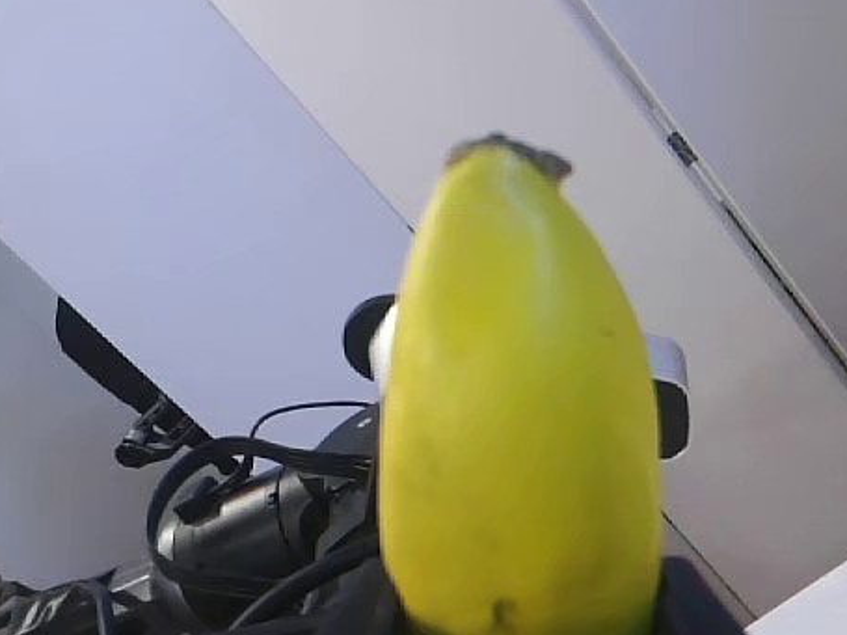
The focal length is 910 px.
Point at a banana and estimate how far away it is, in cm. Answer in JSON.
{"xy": [520, 434], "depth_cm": 8.9}
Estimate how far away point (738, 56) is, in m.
1.092
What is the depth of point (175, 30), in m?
1.045
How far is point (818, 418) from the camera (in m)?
1.261
